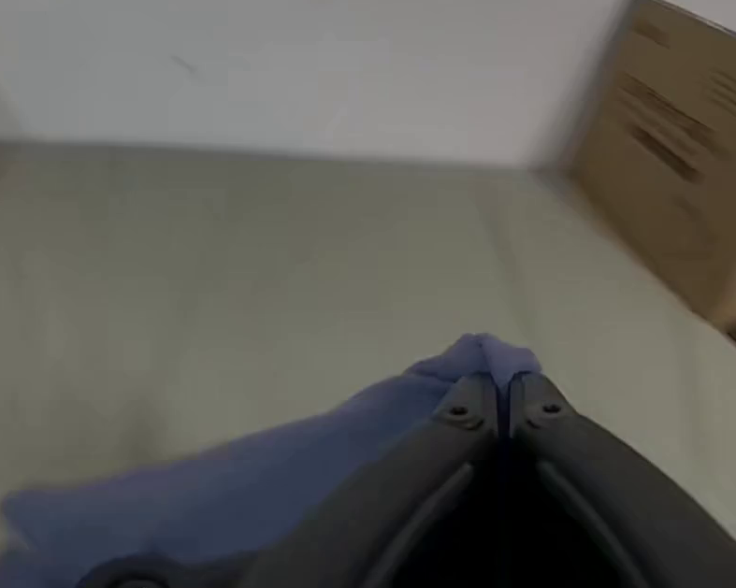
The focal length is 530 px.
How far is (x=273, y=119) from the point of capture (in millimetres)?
1039

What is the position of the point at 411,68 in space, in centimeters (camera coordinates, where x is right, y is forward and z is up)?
(7.8, 102.3, 45.9)

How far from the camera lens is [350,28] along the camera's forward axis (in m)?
0.940

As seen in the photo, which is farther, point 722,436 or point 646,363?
point 646,363

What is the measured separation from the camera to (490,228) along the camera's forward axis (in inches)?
39.49

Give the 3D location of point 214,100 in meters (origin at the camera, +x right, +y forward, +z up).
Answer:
(-0.315, 0.985, 0.360)

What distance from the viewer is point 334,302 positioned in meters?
0.779

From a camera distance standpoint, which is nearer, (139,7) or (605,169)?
(139,7)

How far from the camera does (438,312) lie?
0.795 m

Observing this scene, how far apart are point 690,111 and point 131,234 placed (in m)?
1.021

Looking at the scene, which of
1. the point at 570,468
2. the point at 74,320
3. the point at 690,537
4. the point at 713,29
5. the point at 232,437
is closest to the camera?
the point at 690,537

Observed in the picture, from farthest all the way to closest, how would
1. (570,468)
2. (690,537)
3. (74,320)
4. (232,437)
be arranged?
(74,320)
(232,437)
(570,468)
(690,537)

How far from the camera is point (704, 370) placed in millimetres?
764

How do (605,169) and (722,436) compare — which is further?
(605,169)

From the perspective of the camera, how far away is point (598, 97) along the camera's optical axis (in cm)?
110.4

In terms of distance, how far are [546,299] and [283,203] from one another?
1.606 feet

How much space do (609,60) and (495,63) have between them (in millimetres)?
284

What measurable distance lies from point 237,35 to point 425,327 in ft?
2.071

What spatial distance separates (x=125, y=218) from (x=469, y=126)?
29.73 inches

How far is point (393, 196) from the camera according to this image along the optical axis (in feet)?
3.391

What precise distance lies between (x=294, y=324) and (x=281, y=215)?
263mm

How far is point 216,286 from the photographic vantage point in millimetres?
759

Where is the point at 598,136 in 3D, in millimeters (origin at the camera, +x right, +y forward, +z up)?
(531, 1107, 355)
